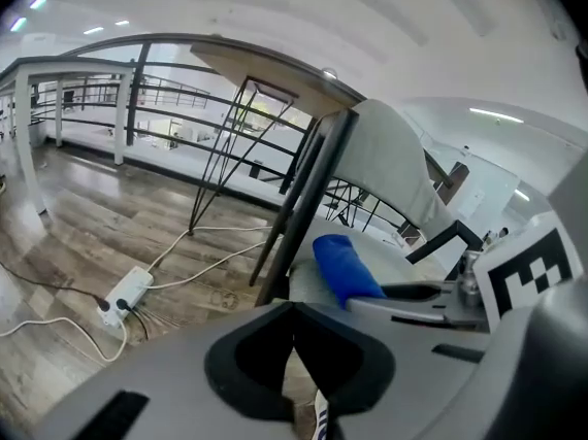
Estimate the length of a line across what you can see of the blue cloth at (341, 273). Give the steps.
Actual size ≈ 4.5 cm
Endpoints: (327, 282), (361, 262)
Apparent size = √((361 - 327)² + (282 - 262)²) = 39 px
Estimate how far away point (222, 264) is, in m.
0.63
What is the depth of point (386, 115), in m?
0.34
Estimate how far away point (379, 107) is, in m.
0.33
